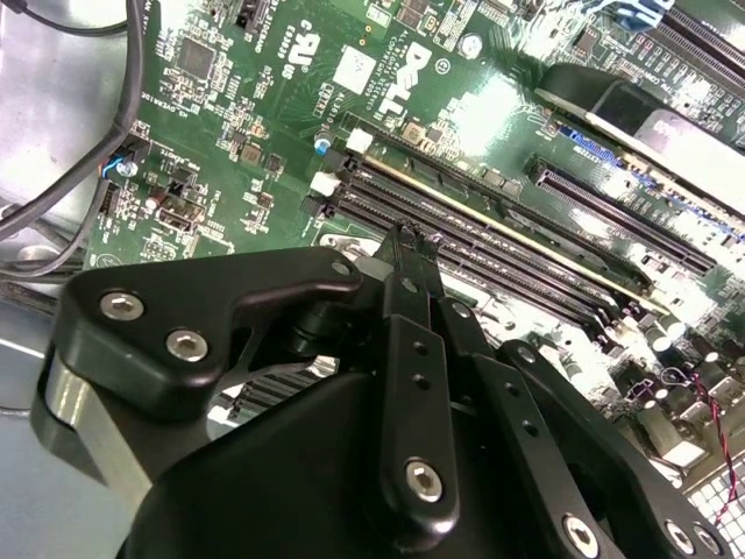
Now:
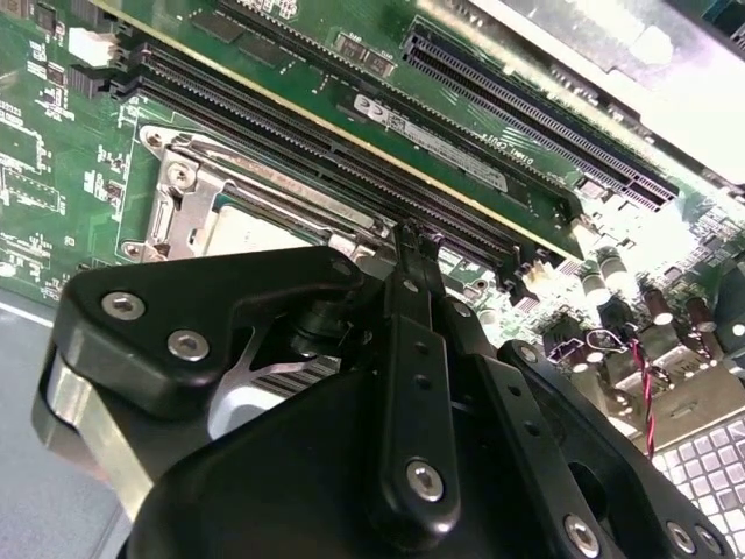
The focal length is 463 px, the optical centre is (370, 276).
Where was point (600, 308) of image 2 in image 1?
[661, 353]
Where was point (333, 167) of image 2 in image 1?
[471, 259]
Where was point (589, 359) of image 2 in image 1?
[657, 396]
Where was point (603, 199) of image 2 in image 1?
[660, 271]
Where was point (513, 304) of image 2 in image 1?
[606, 353]
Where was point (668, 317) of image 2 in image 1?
[715, 355]
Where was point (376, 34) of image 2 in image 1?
[511, 168]
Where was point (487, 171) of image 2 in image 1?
[591, 255]
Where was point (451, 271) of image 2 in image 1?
[545, 334]
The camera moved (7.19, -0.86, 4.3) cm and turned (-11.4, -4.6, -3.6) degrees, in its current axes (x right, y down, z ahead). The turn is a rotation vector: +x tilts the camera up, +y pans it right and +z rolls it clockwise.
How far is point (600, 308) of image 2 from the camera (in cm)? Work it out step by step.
Same point in image 1: (661, 353)
Lens distortion: small
Corrected for the turn = (661, 353) rotated by (11.4, 4.6, 3.6) degrees = (707, 282)
Parallax in x = 707 - 600 = 107 px
Pixels from centre = 707 - 370 = 337 px
Depth = (focal length * move right - pixels from centre * move ahead) / parallax = (463 * 7.19 - 337 * 4.3) / 107 = (3328.97 - 1449.1) / 107 = 1879.87 / 107 = 17.6 cm
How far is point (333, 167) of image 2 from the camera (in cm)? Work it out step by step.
Same point in image 1: (471, 259)
Lens distortion: small
Corrected for the turn = (471, 259) rotated by (11.4, 4.6, 3.6) degrees = (518, 171)
Parallax in x = 518 - 333 = 185 px
Pixels from centre = 518 - 370 = 148 px
Depth = (focal length * move right - pixels from centre * move ahead) / parallax = (463 * 7.19 - 148 * 4.3) / 185 = (3328.97 - 636.4) / 185 = 2692.57 / 185 = 14.6 cm
